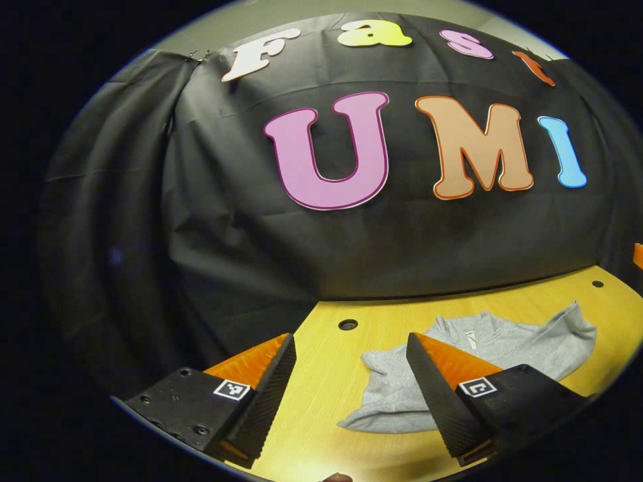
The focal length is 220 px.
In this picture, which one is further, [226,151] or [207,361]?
[207,361]

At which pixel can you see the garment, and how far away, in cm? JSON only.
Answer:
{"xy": [512, 348], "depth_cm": 23.7}

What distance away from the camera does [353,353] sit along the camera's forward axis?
0.399 meters

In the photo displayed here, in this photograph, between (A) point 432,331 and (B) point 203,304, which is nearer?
(A) point 432,331

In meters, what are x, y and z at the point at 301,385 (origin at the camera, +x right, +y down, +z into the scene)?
(-0.052, 0.318, 0.326)

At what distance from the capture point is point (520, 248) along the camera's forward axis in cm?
36.6

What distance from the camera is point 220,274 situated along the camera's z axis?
0.555m

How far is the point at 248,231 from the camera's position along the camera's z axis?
1.761 feet

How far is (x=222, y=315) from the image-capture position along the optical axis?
0.579 metres

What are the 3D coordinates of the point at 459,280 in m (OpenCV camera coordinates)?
(0.354, 0.117, 0.463)

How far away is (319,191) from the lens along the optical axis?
0.457 metres

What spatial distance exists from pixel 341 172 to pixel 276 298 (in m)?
0.426

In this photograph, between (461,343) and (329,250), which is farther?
(329,250)

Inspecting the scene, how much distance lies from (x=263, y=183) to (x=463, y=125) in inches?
18.81

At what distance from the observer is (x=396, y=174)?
0.393 m

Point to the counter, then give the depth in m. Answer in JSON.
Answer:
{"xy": [337, 402], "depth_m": 0.269}

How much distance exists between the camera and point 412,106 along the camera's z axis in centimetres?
33.2

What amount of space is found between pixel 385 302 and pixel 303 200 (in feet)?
1.272

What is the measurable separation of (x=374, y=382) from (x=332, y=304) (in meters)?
0.353
